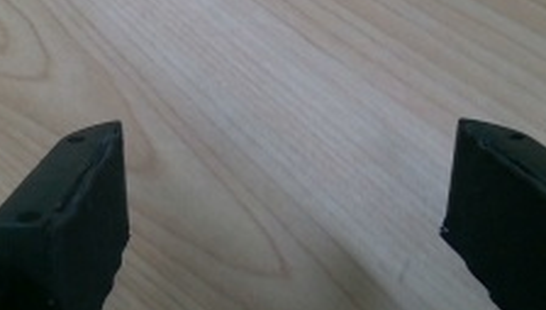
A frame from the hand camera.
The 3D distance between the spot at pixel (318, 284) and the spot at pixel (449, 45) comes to 3 in.
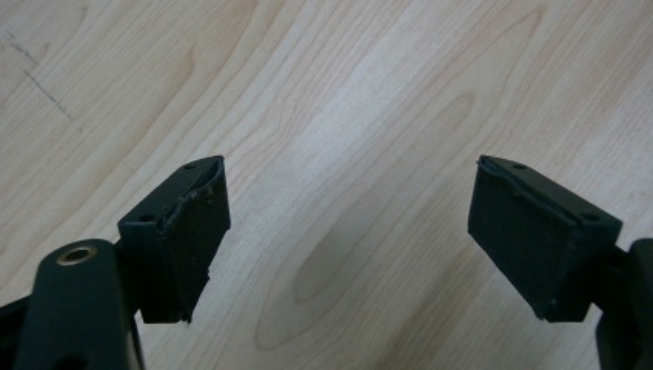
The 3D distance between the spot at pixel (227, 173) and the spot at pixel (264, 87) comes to 2 in.
